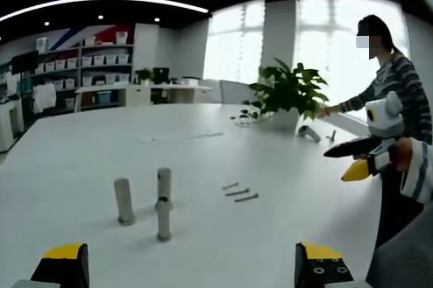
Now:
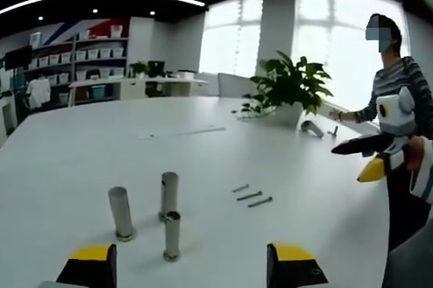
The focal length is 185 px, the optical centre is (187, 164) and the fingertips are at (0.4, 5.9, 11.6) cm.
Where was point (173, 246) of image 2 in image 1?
[165, 230]
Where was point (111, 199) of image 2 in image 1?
[116, 188]
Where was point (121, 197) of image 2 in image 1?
[124, 187]
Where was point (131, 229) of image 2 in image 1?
[132, 215]
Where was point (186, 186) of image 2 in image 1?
[181, 183]
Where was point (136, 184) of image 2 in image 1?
[137, 180]
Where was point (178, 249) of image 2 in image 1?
[169, 232]
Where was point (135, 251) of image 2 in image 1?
[133, 234]
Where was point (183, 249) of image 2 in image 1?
[174, 233]
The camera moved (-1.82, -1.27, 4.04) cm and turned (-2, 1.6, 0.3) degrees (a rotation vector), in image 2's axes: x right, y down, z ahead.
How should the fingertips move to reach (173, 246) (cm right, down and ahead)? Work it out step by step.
Match in image 1: (165, 230)
Lens distortion: too large to triangulate
Estimated depth: about 16.9 cm
Right of the camera: about -1.4 cm
Down from the camera: about 8.0 cm
From the fingertips = (right, down, depth) - fingertips = (-1.4, 8.0, 16.9) - (0.4, 5.9, 11.6) = (-1.8, 2.1, 5.3) cm
Between the fingers? no
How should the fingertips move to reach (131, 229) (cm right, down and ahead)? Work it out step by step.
Match in image 1: (132, 215)
Lens distortion: too large to triangulate
Estimated depth: about 19.9 cm
Right of the camera: about -6.5 cm
Down from the camera: about 7.6 cm
From the fingertips = (right, down, depth) - fingertips = (-6.5, 7.6, 19.9) - (0.4, 5.9, 11.6) = (-6.9, 1.7, 8.3) cm
Between the fingers? no
